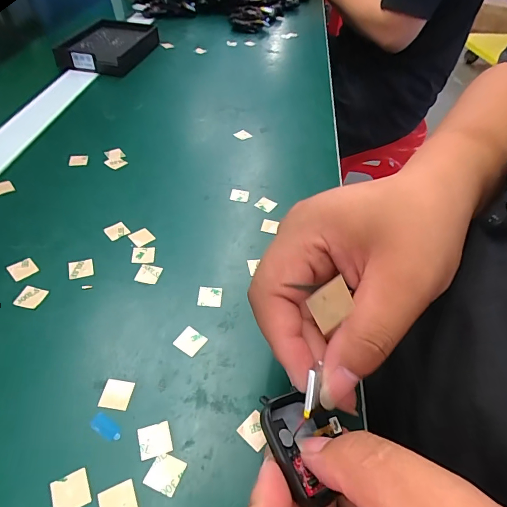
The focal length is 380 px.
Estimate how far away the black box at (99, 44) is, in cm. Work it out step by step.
Opposite edges: (55, 47), (148, 55)
Physical size: about 12.7 cm
Size in pixels = sqrt((148 - 55)^2 + (55 - 47)^2) = 93 px
Distance from the camera = focal length * physical size / size in pixels = 380 * 12.7 / 93 = 51.9 cm
